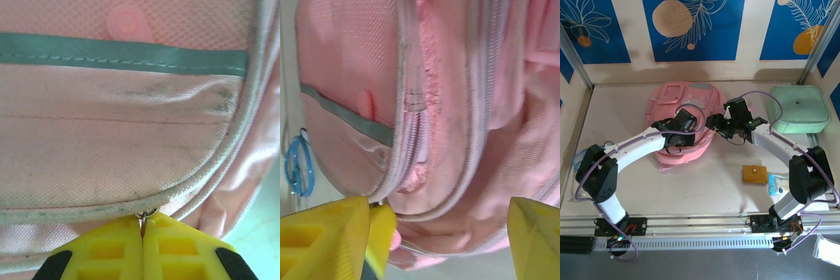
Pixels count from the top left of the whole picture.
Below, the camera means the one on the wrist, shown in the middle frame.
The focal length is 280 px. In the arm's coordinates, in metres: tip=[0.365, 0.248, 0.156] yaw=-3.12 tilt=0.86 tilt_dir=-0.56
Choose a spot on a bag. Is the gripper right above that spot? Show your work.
Bag: pixel (493, 118)
Spot straight below the gripper: (538, 169)
Gap right in the image: about -0.017 m
Gap up in the image: about 0.028 m
Image right, in the arm's axes = (cos(yaw), sin(yaw)) = (cos(-3.12), sin(-3.12)) = (-1.000, -0.022)
Image up, in the arm's axes = (-sin(yaw), cos(yaw)) = (0.022, -1.000)
Move = gap right * image right + gap up * image up = -0.017 * (-1.000, -0.022) + 0.028 * (0.022, -1.000) = (0.018, -0.028) m
Goal = tip + move = (0.365, 0.248) + (0.018, -0.028) = (0.383, 0.220) m
Length of the move = sqrt(0.018^2 + (-0.028)^2) = 0.033 m
Lined up (within 0.02 m)? 0.033 >= 0.02, so no
